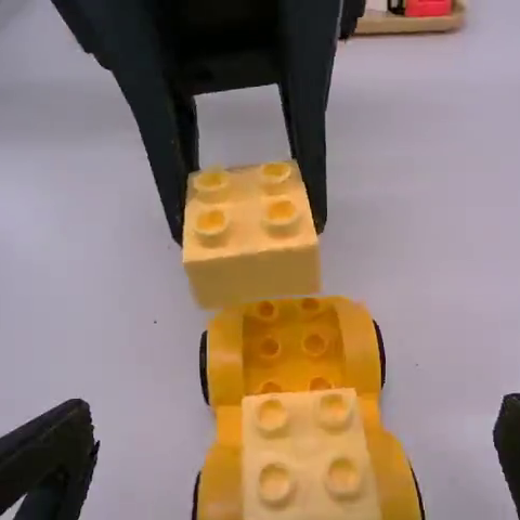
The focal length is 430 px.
Question: If this image were split down the middle into two tiles, which tile would lack the dark wheel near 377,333, left or right?
Answer: Left.

Question: On a slide of this picture viewed from its printed side, which way from the dark wheel is the fixed block near 250,249, right or left?
Answer: Left.

Question: Does `assert z(the fixed block near 250,249) >= z(the dark wheel)` pass, with z the distance along the camera's optical axis?
Answer: No.

